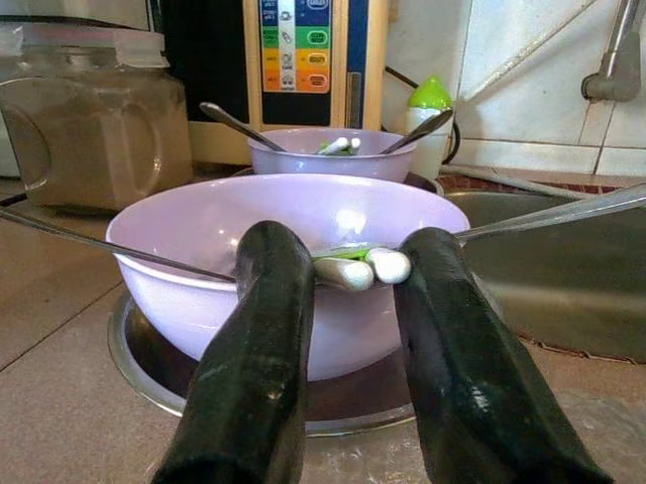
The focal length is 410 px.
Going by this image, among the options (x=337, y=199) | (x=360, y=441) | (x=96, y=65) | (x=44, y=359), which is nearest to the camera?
(x=360, y=441)

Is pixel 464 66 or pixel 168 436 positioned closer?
pixel 168 436

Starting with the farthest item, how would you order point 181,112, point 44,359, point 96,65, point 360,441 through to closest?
point 181,112
point 96,65
point 44,359
point 360,441

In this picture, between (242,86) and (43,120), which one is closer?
(43,120)

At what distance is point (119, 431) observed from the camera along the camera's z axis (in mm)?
150

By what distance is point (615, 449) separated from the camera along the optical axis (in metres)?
0.147

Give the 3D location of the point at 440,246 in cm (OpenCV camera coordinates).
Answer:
(2.6, 0.1, 9.0)

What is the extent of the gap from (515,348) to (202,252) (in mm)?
186

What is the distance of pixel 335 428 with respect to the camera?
13.4 centimetres

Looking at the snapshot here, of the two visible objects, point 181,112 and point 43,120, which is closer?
point 43,120

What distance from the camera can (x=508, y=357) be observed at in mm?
60

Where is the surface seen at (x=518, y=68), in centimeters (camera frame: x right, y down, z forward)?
(24.2, -21.8, 50.5)

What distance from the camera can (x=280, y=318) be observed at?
0.216 ft

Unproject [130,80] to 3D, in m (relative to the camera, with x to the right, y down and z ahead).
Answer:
(-0.147, -0.123, 0.306)

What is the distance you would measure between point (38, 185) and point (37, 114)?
5.9cm

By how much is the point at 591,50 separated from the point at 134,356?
1.905 ft

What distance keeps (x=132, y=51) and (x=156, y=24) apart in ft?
0.388

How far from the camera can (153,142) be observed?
0.338m

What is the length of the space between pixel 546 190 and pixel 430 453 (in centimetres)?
47.9

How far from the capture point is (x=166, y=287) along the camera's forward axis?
0.425 ft

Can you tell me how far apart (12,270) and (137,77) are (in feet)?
0.537

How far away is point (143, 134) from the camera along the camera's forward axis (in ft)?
1.072

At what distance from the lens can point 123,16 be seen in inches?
12.43
